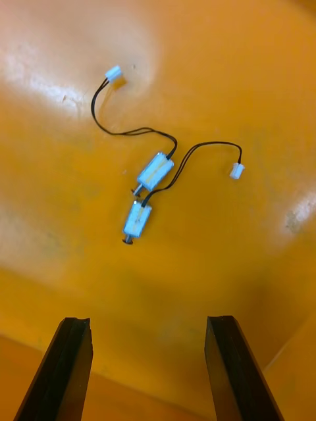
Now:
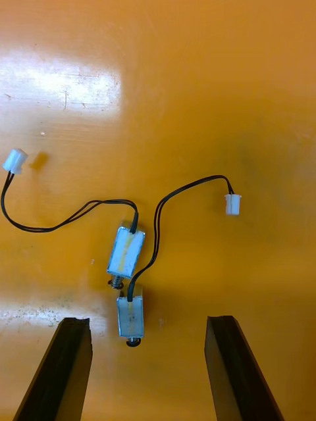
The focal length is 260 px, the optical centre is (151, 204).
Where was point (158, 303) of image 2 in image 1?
[155, 222]
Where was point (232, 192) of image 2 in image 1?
[240, 162]
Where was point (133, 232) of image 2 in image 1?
[168, 159]
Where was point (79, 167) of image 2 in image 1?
[148, 100]
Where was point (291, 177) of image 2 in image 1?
[280, 171]
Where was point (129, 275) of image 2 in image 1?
[150, 188]
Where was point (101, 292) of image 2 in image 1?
[120, 197]
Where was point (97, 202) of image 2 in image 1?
[150, 130]
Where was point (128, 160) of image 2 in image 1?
[182, 111]
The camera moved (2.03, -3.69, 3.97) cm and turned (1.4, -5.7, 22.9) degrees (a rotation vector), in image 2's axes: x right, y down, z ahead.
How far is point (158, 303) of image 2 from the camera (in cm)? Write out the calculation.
In image 1: (155, 222)
Lens distortion: small
With the camera's turn undone = (155, 222) rotated by (-1.4, 5.7, -22.9) degrees = (188, 220)
Parallax in y = 220 - 303 = -83 px
Pixels from centre = 220 - 204 = 16 px
Depth = (focal length * move down - pixels from centre * move ahead) / parallax = (260 * (-3.69) - 16 * 3.97) / (-83) = (-959.4 - 63.52) / (-83) = -1022.92 / (-83) = 12.3 cm
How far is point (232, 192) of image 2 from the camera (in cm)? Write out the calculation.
In image 1: (240, 162)
Lens distortion: small
With the camera's turn undone = (240, 162) rotated by (-1.4, 5.7, -22.9) degrees = (245, 130)
Parallax in y = 130 - 192 = -62 px
Pixels from centre = 130 - 204 = -74 px
Depth = (focal length * move down - pixels from centre * move ahead) / parallax = (260 * (-3.69) - (-74) * 3.97) / (-62) = (-959.4 - (-293.78)) / (-62) = -665.62 / (-62) = 10.7 cm
